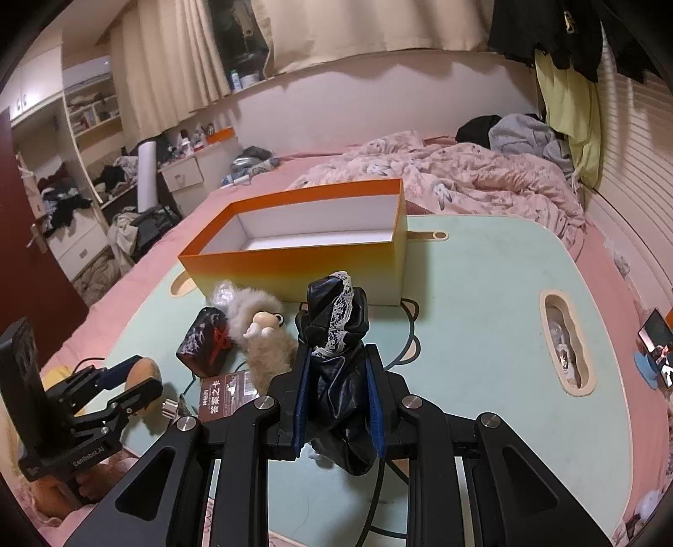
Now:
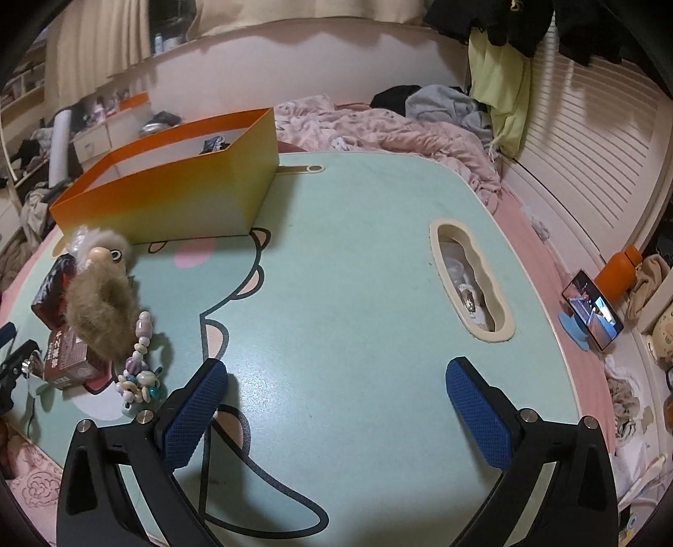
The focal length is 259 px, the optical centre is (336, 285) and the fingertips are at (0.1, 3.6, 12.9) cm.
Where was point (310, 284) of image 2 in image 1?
[457, 353]
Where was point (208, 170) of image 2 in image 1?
[372, 253]
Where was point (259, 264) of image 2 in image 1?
[414, 334]
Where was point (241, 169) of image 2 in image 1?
[397, 249]
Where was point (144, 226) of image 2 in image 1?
[297, 288]
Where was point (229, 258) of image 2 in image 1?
[386, 326]
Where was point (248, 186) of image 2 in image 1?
[401, 263]
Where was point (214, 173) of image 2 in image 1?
[376, 255]
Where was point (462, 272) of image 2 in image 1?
[560, 334]
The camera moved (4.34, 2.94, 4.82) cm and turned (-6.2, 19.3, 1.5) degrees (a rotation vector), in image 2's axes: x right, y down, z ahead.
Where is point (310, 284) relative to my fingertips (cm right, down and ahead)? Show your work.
In image 1: (457, 353)
Lens distortion: too large to triangulate
Depth ≈ 15.0 cm
Right of the camera = (x − centre x) × depth / focal length = (310 − 336) × 15.0 / 259 = -1.5 cm
Down from the camera = (y − centre y) × depth / focal length = (284 − 285) × 15.0 / 259 = -0.1 cm
Offset = (right, down, depth) − fingertips = (-1.5, -0.1, 15.0) − (0.1, 3.6, 12.9) = (-1.6, -3.7, 2.1) cm
Would closing now pinch that exact spot? no
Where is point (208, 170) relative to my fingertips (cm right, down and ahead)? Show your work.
In image 1: (372, 253)
Lens distortion: too large to triangulate
Depth ≈ 13.6 cm
Right of the camera ≈ -8.0 cm
Down from the camera ≈ -7.2 cm
Offset = (right, down, depth) − fingertips = (-8.0, -7.2, 13.6) − (0.1, 3.6, 12.9) = (-8.1, -10.8, 0.7) cm
Would closing now pinch that exact spot? no
